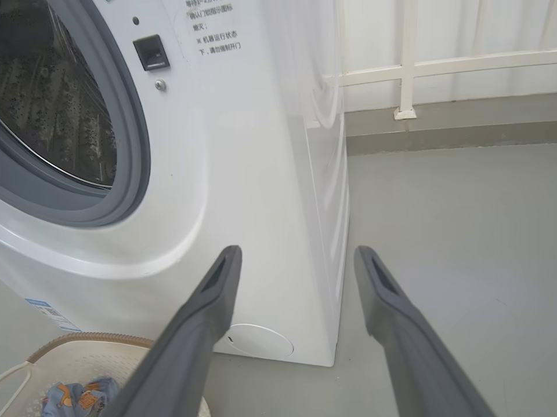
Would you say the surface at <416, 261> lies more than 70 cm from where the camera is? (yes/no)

no

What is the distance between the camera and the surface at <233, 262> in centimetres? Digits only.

9.8

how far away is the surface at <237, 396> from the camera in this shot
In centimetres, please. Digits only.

40.8

